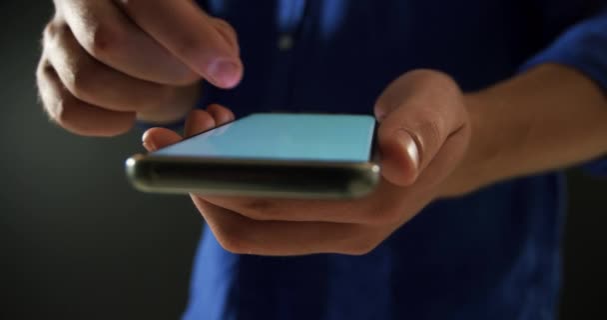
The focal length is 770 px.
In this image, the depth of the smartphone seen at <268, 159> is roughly 22 centimetres.
